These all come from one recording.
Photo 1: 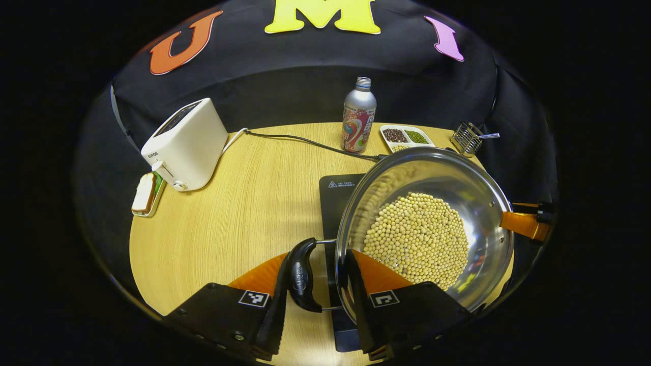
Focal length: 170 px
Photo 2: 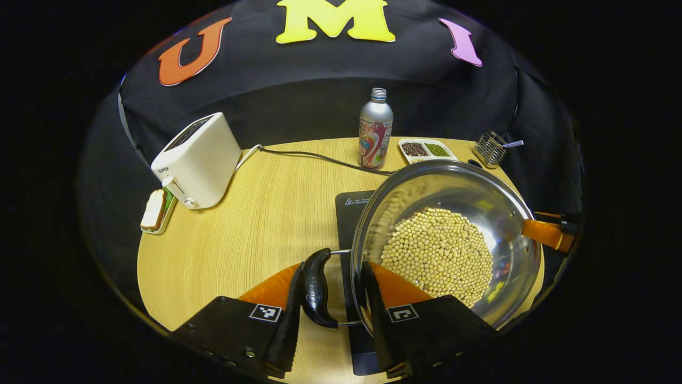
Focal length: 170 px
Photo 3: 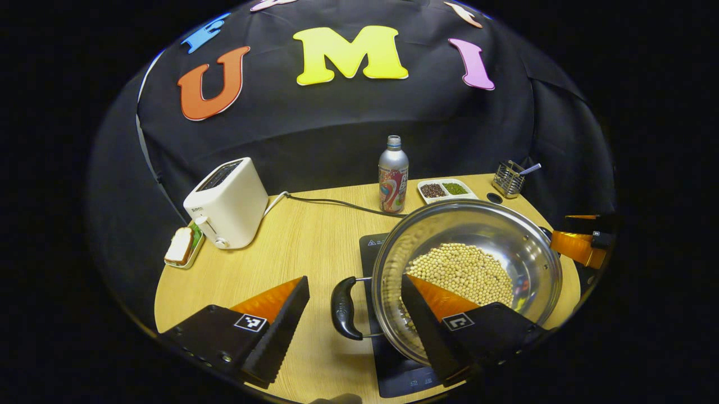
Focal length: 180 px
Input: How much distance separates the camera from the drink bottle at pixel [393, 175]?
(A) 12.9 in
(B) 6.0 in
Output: (A)
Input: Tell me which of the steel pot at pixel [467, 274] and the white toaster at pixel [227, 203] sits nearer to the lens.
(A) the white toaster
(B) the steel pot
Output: (B)
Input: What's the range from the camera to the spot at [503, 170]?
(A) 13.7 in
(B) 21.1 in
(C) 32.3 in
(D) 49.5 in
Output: (A)
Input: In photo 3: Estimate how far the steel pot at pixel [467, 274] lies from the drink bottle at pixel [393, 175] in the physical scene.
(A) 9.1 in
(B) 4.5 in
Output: (A)
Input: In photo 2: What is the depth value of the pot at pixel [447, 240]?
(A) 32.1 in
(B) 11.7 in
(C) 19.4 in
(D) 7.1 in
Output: (D)
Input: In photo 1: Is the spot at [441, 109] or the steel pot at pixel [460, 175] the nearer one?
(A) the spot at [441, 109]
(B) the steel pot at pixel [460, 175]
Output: (B)
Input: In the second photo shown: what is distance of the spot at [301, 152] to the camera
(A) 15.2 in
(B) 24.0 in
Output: (A)
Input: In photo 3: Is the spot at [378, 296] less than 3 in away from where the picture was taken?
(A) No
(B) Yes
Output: (A)
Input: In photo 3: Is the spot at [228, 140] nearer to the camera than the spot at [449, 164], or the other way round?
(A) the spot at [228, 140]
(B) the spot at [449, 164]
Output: (A)
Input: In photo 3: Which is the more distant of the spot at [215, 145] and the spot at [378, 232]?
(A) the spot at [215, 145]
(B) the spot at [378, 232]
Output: (A)
